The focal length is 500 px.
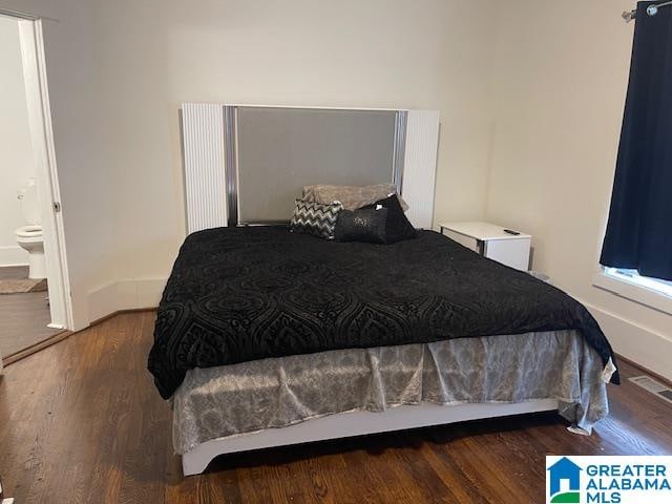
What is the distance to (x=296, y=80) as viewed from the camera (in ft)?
12.6

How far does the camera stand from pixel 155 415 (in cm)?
248

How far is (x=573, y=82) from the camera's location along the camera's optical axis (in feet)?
11.2

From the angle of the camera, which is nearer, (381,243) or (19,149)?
(381,243)

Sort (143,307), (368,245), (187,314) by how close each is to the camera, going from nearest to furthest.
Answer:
(187,314) < (368,245) < (143,307)

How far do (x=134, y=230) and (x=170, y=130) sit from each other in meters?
0.80

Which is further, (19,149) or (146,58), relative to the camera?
(19,149)

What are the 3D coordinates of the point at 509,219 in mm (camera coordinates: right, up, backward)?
(1450, 267, -4152)

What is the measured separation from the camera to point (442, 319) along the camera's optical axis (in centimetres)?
218

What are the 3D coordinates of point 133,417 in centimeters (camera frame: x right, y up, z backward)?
(-100, -82, -246)

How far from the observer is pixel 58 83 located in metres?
3.12

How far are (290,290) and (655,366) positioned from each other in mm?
2239

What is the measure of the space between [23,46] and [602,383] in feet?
12.1

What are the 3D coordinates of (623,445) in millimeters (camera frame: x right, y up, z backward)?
(1320, -891, -2287)

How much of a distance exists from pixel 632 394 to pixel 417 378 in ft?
4.55

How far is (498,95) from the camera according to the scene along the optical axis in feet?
13.8

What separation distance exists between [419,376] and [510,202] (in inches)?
95.0

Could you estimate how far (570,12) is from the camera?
11.2ft

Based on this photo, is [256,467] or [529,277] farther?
[529,277]

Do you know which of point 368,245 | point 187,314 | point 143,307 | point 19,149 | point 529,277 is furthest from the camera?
point 19,149

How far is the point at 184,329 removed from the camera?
6.44ft

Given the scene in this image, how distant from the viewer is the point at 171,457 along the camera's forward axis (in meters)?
2.17

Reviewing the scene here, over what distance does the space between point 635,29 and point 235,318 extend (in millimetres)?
2727
